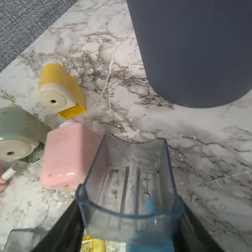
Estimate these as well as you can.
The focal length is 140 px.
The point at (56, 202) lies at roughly 22.3 cm from the camera.
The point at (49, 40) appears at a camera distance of 47.5 cm.
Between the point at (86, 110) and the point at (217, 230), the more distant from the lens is the point at (86, 110).
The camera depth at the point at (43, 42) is 48.0 cm.
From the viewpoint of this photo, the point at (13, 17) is 49.1 cm away.
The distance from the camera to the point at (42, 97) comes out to 22.2 cm.
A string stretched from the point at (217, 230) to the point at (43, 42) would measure 62.6 cm.
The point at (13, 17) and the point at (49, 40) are 16.0 cm apart.
